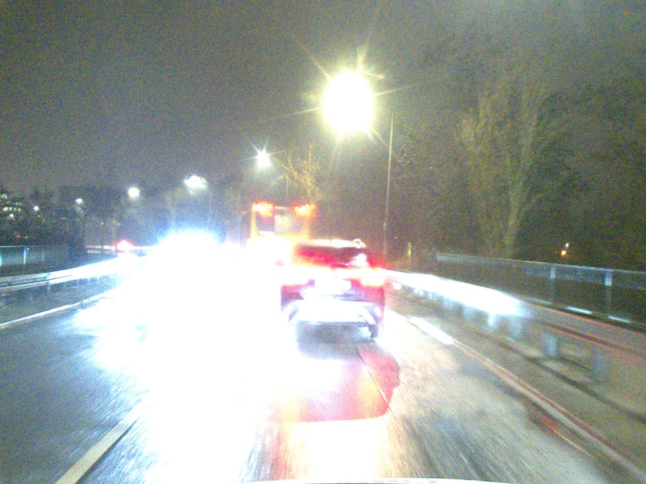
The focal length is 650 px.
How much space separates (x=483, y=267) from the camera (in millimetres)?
19522

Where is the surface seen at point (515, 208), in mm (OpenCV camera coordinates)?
(6047, -995, 20168)

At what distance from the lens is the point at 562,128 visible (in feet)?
62.7

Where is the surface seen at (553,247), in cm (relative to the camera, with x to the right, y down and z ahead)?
(1023, 25, 2852)

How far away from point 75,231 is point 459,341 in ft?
107

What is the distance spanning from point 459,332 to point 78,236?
32590 millimetres

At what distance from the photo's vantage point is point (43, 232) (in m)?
31.8

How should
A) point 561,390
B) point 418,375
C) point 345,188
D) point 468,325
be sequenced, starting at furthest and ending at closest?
point 345,188 > point 468,325 > point 418,375 > point 561,390

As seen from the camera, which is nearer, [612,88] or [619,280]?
[619,280]

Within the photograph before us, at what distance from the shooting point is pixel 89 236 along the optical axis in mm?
38762

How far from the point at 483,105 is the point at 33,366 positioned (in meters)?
14.7

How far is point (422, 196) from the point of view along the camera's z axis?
2977 cm

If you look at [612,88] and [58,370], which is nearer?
[58,370]

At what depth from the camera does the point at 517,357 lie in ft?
27.0

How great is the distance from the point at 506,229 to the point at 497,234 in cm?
41

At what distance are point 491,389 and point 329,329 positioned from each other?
318 centimetres

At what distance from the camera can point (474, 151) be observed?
19.5 metres

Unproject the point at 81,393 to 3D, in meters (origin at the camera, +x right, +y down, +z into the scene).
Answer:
(-2.44, 1.47, 6.74)

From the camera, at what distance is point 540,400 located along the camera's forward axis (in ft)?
20.6

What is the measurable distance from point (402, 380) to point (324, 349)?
2.29m

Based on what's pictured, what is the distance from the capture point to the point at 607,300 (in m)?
12.4

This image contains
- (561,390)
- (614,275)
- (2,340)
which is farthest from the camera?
(614,275)

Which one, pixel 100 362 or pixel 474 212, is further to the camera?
pixel 474 212
